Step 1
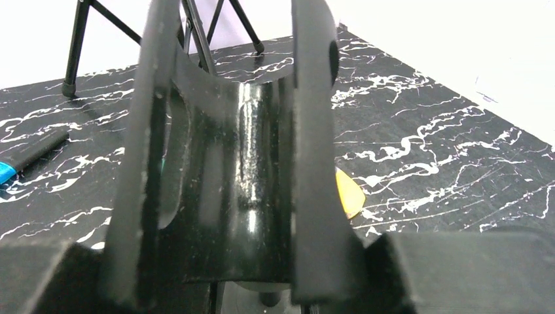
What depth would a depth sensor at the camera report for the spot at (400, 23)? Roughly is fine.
Approximately 544 mm.
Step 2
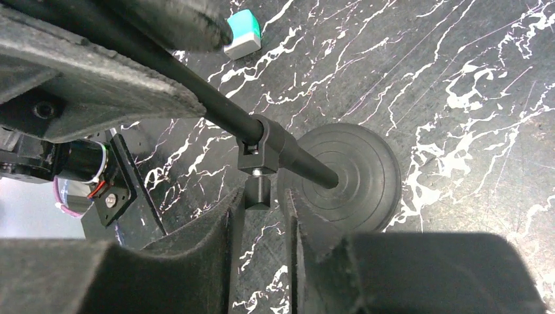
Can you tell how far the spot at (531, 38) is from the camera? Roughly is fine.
Approximately 218 mm.
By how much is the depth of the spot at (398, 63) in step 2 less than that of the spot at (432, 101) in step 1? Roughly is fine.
179 mm.
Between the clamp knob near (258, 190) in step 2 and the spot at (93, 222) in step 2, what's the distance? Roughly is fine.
Approximately 399 mm.
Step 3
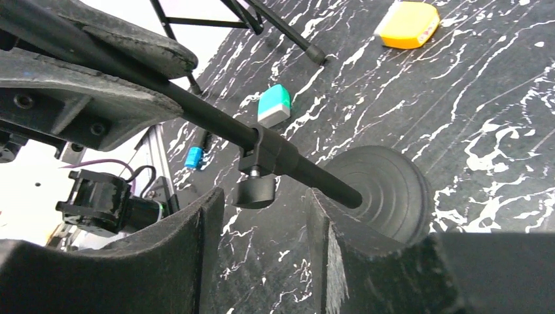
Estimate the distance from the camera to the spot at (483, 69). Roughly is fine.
Approximately 235 mm.
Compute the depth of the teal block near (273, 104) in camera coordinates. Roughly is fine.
Approximately 374 mm.
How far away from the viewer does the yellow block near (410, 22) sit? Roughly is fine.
Approximately 280 mm.
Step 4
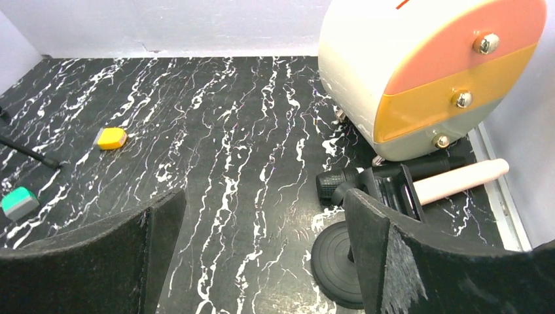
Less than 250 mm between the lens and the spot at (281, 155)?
No.
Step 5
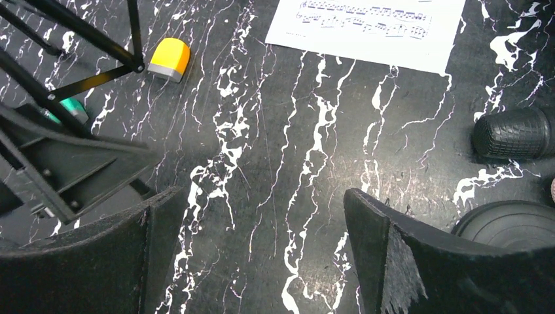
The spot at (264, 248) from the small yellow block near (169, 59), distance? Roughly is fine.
Approximately 267 mm.
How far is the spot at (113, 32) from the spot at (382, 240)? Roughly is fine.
Approximately 501 mm.
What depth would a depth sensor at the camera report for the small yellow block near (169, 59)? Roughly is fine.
Approximately 367 mm.
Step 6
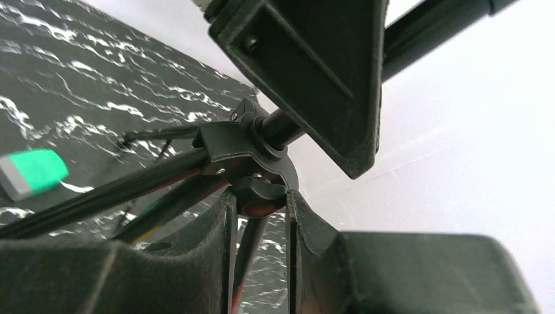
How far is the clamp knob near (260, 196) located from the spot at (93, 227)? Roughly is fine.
Approximately 291 mm.
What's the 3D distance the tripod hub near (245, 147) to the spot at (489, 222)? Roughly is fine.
Approximately 488 mm.
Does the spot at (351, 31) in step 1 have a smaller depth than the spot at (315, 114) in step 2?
No.
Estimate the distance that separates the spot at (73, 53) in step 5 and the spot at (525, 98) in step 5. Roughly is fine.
Approximately 606 mm.
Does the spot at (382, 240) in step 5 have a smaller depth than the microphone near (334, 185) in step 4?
Yes.
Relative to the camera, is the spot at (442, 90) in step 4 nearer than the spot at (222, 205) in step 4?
Yes.
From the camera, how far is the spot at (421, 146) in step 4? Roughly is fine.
Approximately 418 mm.
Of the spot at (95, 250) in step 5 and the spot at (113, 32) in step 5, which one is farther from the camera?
The spot at (113, 32) in step 5.
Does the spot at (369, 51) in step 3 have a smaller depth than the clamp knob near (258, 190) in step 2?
No.
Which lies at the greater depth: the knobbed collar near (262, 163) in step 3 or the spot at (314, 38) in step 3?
The spot at (314, 38) in step 3.
